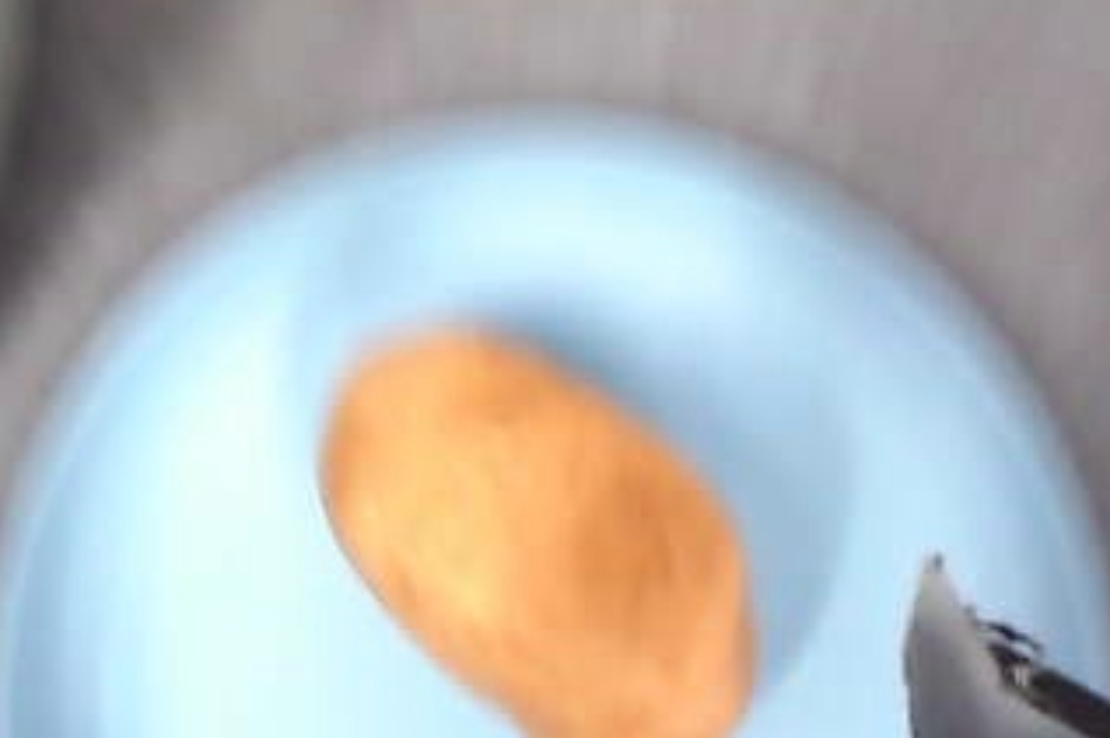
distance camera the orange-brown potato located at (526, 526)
Roughly 25.4 cm.
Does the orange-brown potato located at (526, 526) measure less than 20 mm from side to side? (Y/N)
N
